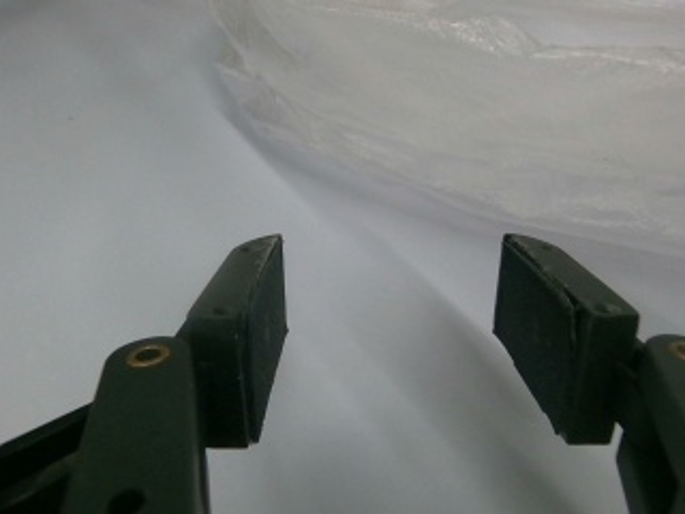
distance from the surface at (484, 255) to the surface at (611, 333)? Report lengths in inches.
3.0
between the surface at (133, 292) and the surface at (221, 292) which is further from camera
surface at (133, 292)
I'm trying to figure out if the surface at (611, 333) or the surface at (200, 31) is closer to the camera. Which?
surface at (611, 333)
